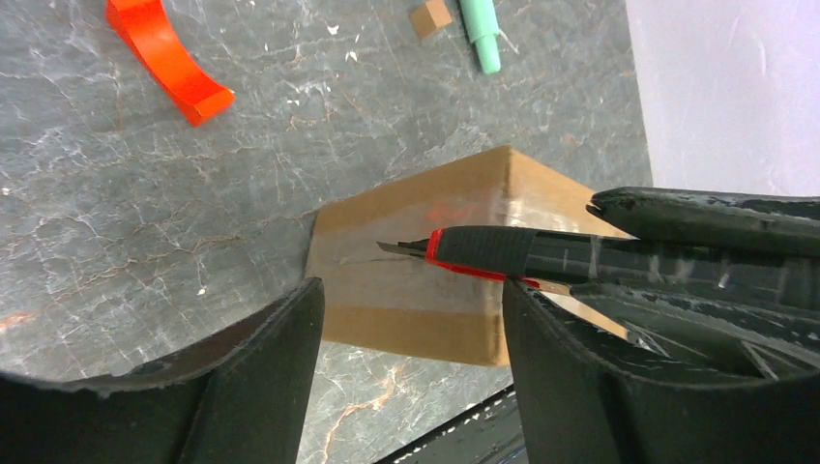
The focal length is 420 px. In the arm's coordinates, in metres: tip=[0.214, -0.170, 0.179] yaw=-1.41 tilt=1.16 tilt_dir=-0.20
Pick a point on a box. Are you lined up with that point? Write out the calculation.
Box: at (405, 308)
Spot straight below the gripper: (254, 290)
Offset right in the picture ≈ 0.033 m
Offset up in the picture ≈ -0.009 m
Picture right, in the arm's axes = (cos(yaw), sin(yaw)) = (cos(-1.41), sin(-1.41)) = (0.160, -0.987)
Picture up, in the arm's axes = (-sin(yaw), cos(yaw)) = (0.987, 0.160)
Move = offset right · picture right + offset up · picture up = 0.033 · (0.160, -0.987) + (-0.009) · (0.987, 0.160) = (-0.004, -0.034) m
New position = tip + move = (0.214, -0.170) + (-0.004, -0.034) = (0.210, -0.204) m
Distance to move = √((-0.004)² + (-0.034)²) = 0.034 m
Lined up (within 0.02 m)? 0.034 ≥ 0.02, so no
